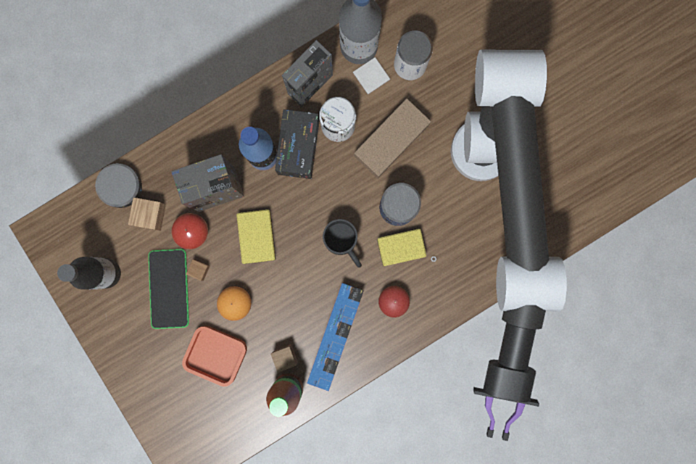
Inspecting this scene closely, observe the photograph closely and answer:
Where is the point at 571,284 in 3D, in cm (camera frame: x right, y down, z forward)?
(61.5, 14.5, 226.2)

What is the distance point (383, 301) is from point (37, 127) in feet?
4.085

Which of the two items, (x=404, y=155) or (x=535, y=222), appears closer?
(x=535, y=222)

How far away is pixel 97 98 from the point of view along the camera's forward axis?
2.288m

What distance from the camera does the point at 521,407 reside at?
1.421 meters

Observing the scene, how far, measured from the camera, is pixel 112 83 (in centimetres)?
229.1

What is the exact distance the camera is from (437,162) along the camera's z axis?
64.55 inches

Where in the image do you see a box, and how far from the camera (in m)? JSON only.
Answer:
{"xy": [297, 144], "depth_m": 1.568}

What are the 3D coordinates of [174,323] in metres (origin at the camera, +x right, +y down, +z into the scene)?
(-0.341, 0.180, 1.614)

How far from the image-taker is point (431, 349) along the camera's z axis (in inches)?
88.67

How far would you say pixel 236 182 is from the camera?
157.7 cm

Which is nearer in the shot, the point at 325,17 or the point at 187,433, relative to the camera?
the point at 187,433

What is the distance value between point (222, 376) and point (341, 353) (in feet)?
0.788

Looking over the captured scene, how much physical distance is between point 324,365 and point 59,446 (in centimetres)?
104.4

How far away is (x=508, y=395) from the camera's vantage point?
1.402 m

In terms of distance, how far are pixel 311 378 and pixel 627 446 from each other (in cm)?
110.5

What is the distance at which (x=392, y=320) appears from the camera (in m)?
1.623
